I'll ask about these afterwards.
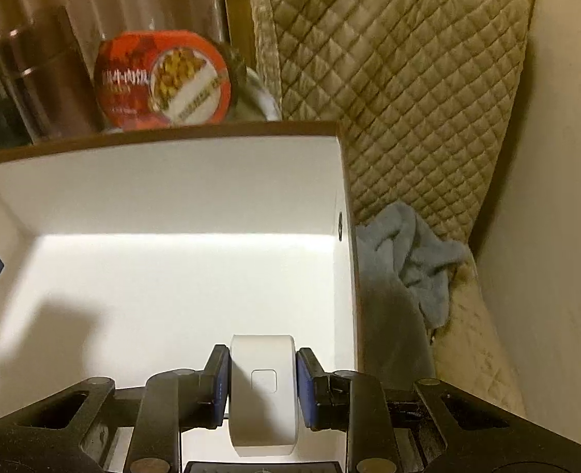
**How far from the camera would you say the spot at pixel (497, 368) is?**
571 mm

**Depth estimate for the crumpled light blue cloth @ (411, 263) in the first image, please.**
596 mm

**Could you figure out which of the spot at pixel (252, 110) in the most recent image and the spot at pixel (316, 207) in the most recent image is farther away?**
the spot at pixel (252, 110) in the most recent image

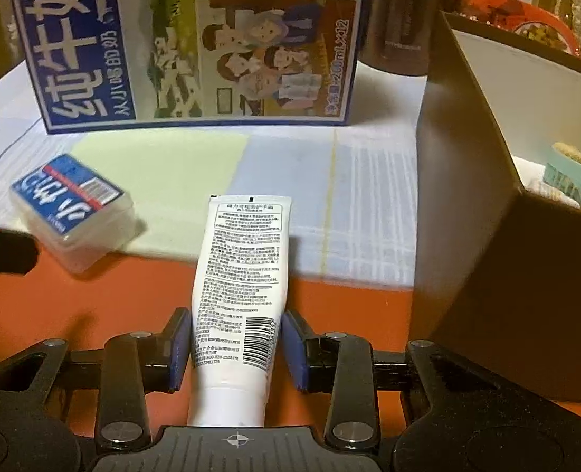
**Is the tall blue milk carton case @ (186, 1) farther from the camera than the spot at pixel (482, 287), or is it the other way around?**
the tall blue milk carton case @ (186, 1)

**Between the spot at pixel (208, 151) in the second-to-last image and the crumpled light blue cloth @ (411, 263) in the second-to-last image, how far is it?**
423 mm

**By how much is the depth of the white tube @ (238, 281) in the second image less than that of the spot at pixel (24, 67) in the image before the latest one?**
199 mm

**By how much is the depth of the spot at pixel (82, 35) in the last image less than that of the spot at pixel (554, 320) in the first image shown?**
322 mm

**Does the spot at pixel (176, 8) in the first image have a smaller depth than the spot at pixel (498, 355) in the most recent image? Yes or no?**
no

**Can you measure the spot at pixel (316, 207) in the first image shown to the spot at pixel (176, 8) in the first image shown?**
1210 mm

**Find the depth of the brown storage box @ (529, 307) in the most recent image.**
129 mm

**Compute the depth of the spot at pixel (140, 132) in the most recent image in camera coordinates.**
316 mm

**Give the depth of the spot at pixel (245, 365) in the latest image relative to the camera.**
131 mm

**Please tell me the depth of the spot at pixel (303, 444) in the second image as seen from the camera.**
58 mm

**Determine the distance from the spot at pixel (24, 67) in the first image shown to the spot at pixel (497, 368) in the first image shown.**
826 mm

